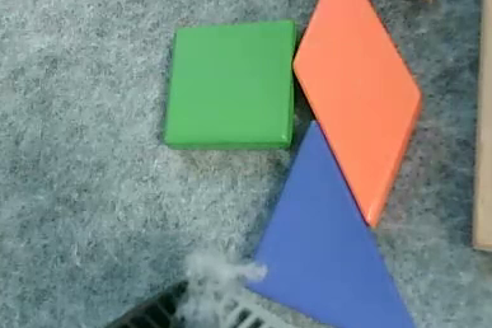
Input: On the screen, to get to the dark blue triangle, which vertical direction does the green square need to take?
Output: Down.
Input: Which way along the image's horizontal axis does the orange parallelogram need to go to meet the green square? Reply with left or right.
Output: Left.
Input: For moving the dark blue triangle to the orange parallelogram, state the direction in the image: up or down.
Output: Up.
Input: Estimate the width of the green square: is it below 20 mm? Write 1 for yes and 0 for no.
Output: 0
Input: Which way along the image's horizontal axis does the dark blue triangle need to go to meet the green square? Reply with left or right.
Output: Left.
